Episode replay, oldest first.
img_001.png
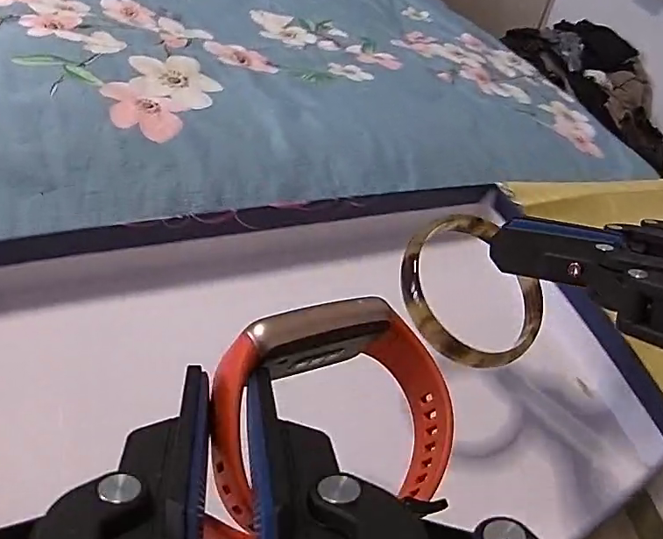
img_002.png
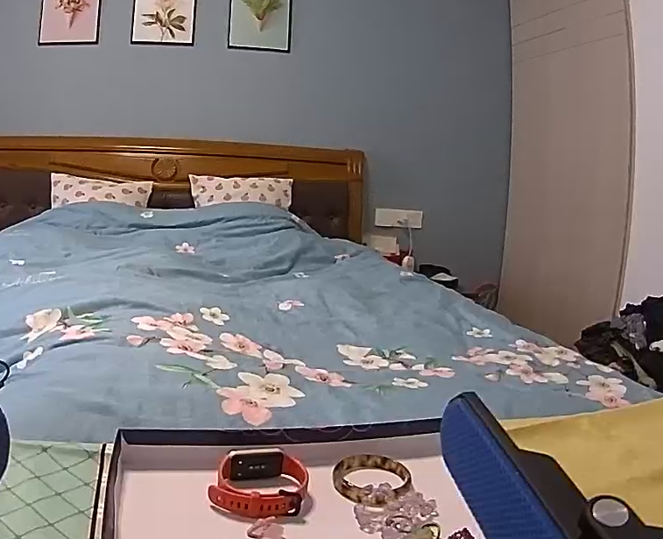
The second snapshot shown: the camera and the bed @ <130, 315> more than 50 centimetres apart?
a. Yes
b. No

a. Yes

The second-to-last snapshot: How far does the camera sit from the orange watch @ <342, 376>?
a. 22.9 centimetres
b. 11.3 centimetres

a. 22.9 centimetres

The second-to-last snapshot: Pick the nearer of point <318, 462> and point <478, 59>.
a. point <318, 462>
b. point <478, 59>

a. point <318, 462>

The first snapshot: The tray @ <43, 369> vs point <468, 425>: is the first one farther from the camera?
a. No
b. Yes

a. No

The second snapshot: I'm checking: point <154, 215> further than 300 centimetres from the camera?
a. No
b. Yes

a. No

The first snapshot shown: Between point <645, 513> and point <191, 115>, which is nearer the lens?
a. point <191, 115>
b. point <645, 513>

b. point <645, 513>

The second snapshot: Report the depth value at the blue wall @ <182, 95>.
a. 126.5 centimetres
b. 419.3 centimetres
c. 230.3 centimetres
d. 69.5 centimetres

c. 230.3 centimetres

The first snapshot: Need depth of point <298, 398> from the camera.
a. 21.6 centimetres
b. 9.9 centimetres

a. 21.6 centimetres

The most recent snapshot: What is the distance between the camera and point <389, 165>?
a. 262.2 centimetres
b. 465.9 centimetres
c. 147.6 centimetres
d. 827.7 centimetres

a. 262.2 centimetres

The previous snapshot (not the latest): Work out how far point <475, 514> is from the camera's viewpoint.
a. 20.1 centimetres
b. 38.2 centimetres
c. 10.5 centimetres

a. 20.1 centimetres

